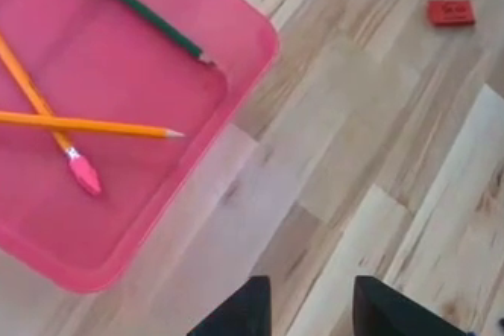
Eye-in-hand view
(1) left or right for the pink plastic bin located at (123, 207)
Solution: left
(2) How far forward of the tool tip is the pink plastic bin located at (123, 207), along the tool axis?
Solution: roughly 0.196 meters
